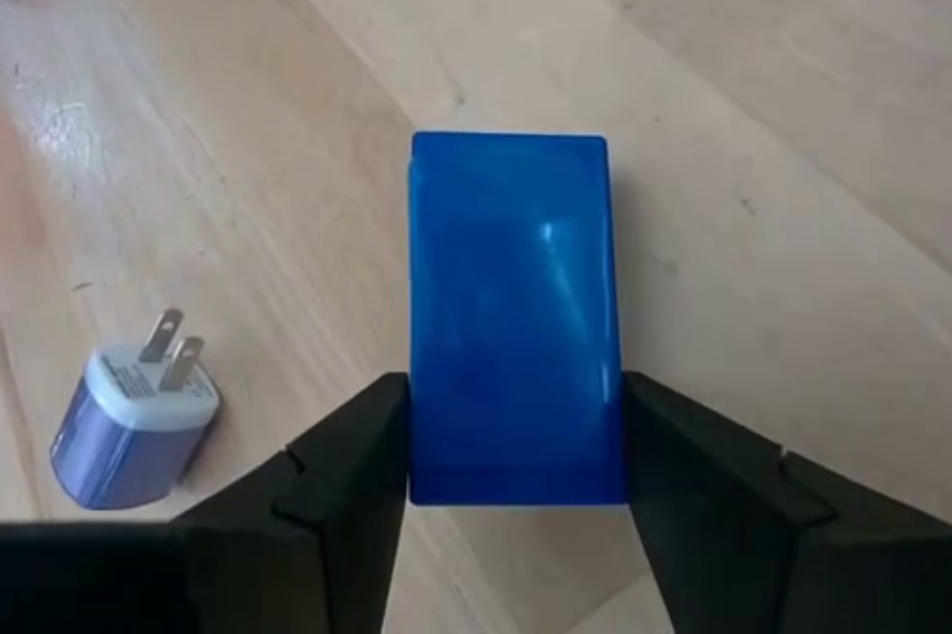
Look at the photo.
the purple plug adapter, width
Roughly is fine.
3 centimetres
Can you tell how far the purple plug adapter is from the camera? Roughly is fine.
16 centimetres
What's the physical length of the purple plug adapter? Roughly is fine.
5 centimetres
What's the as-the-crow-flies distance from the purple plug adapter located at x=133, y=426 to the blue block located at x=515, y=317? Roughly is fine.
11 centimetres
